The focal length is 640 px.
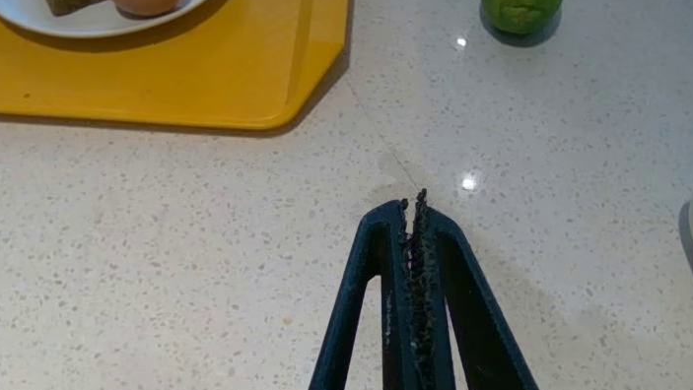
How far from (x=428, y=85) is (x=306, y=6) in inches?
4.49

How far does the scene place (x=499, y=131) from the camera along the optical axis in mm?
430

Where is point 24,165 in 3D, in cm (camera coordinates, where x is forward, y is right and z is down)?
(42.0, -21.2, -1.9)

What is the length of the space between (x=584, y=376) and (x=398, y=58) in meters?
0.26

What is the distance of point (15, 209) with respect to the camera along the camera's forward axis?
1.315 feet

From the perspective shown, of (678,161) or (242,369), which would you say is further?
(678,161)

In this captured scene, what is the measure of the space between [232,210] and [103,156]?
10.1 cm

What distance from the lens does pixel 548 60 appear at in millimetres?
470

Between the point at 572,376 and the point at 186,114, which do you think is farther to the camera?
the point at 186,114

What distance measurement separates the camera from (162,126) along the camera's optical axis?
0.43 m

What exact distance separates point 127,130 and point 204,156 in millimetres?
60

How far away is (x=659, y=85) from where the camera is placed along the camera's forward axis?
0.45 metres

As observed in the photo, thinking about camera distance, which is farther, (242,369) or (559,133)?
(559,133)

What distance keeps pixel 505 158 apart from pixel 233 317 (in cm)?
20.0

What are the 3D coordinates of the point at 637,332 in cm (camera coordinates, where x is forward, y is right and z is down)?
(33.8, 15.7, 7.4)

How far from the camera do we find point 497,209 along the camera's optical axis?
39.1 cm

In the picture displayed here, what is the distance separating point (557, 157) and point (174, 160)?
249 mm

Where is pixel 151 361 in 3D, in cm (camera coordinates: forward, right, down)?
(33.8, -10.6, 9.1)

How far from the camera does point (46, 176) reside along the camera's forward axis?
1.366 ft

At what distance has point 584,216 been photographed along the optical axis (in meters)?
0.39

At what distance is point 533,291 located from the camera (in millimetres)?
355
